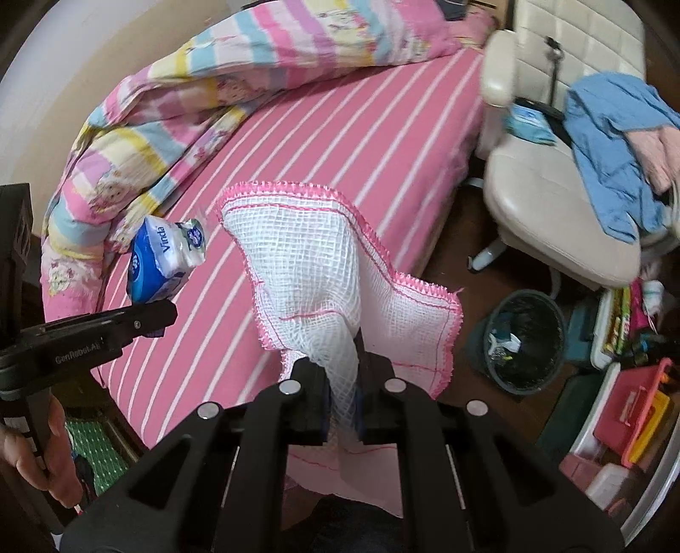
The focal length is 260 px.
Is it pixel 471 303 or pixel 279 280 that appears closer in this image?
pixel 279 280

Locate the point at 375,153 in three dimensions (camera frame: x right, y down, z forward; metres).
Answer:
(0.065, -0.231, 0.462)

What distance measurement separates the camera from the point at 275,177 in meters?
0.508

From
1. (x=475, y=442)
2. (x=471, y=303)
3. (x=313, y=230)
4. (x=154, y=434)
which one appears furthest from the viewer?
(x=471, y=303)

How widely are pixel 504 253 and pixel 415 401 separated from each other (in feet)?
3.060

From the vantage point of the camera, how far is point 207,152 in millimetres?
555

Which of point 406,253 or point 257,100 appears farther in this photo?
point 257,100

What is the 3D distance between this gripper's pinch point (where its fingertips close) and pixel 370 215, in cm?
33.5

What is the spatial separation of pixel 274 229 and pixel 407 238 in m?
0.369

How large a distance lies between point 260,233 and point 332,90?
644 mm

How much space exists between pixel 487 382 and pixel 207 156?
42.53 inches

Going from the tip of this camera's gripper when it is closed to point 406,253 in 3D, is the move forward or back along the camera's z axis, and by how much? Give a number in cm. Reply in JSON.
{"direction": "forward", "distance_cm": 30.7}

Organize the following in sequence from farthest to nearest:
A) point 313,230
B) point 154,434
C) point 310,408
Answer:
point 154,434 → point 313,230 → point 310,408

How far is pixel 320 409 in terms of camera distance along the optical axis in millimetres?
74

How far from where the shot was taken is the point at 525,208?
1.281 feet

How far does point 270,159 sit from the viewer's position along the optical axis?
52.8 centimetres

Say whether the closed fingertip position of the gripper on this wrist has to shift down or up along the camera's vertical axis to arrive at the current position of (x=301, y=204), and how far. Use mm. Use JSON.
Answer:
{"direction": "up", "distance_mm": 62}

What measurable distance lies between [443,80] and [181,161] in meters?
0.682

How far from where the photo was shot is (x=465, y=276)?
828 millimetres

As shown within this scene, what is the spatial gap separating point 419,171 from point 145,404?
807mm

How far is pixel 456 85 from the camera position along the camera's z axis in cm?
46.2

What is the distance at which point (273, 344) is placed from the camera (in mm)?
111

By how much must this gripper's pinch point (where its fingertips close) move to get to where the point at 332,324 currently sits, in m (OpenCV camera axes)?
(-0.004, -0.018, -0.031)

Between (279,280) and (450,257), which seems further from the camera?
(450,257)

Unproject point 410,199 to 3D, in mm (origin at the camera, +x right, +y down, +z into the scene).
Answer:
(119, -129, 428)

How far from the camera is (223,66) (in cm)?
40.6

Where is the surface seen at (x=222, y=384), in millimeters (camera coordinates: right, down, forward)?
(-219, 203, 418)
